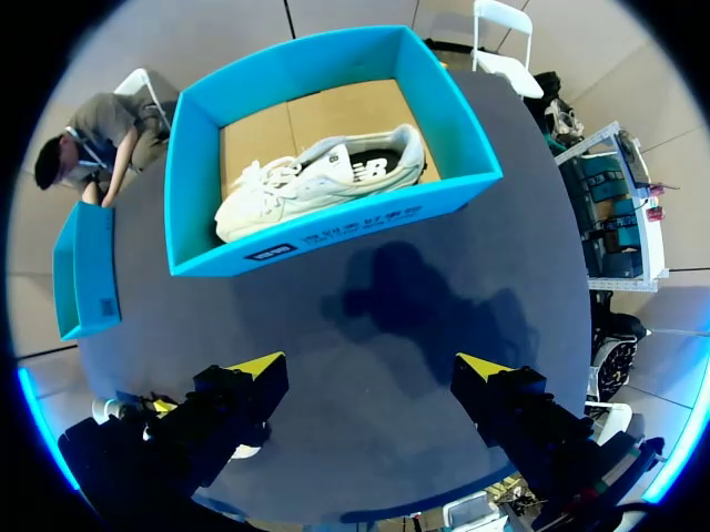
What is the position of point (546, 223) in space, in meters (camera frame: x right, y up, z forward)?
(0.339, 0.095, 0.350)

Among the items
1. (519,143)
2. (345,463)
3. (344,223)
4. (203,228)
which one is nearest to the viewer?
(344,223)

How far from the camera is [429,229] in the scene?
339 millimetres

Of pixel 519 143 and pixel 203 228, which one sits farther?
pixel 519 143

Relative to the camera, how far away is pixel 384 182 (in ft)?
0.779

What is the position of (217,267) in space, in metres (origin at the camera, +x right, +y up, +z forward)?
(-0.180, 0.006, 0.234)

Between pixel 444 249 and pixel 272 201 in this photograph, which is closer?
pixel 272 201

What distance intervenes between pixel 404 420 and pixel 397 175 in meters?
0.366

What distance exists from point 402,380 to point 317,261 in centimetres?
22.3

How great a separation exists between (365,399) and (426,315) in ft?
0.539

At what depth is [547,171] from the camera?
0.354 meters

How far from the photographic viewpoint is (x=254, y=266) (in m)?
0.306

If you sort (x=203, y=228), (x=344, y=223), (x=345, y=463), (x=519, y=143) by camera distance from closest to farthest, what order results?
1. (x=344, y=223)
2. (x=203, y=228)
3. (x=345, y=463)
4. (x=519, y=143)

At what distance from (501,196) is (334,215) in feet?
1.021

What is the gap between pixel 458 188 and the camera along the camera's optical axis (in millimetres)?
213

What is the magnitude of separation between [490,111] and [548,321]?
0.441 metres

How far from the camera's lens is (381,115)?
33.5cm

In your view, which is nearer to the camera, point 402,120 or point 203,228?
point 203,228

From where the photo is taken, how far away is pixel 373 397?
0.330m

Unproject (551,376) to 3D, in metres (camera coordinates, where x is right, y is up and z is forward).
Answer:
(0.382, -0.219, 0.346)

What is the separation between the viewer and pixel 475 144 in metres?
0.217

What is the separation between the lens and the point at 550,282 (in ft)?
1.142

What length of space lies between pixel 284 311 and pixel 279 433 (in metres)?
0.233
